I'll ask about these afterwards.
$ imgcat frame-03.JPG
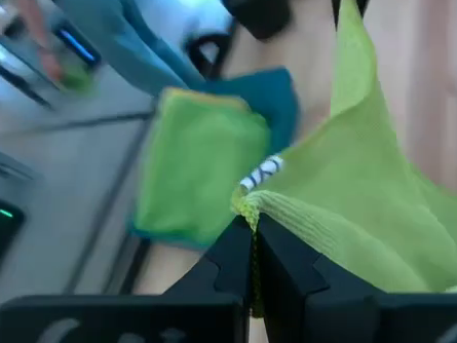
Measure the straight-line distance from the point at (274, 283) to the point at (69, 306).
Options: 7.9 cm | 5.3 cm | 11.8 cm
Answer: 5.3 cm
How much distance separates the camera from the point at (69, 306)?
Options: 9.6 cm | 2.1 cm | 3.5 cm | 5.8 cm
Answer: 3.5 cm
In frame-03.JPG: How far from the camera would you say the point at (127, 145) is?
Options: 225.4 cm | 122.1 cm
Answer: 225.4 cm
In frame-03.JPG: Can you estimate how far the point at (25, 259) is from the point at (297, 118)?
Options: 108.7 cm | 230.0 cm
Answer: 230.0 cm
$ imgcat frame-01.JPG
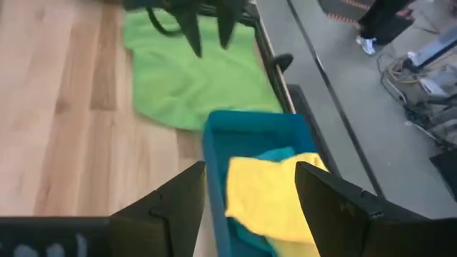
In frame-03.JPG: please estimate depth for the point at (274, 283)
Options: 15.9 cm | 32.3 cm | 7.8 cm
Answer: 7.8 cm
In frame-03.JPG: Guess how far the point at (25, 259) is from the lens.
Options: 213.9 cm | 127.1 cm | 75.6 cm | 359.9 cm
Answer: 213.9 cm
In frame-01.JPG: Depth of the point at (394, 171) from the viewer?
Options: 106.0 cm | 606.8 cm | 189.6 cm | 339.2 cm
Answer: 189.6 cm
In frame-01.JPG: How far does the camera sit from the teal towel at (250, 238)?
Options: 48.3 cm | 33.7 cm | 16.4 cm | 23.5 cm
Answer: 33.7 cm
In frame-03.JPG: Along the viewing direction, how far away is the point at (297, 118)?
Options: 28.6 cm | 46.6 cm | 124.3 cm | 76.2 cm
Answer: 46.6 cm
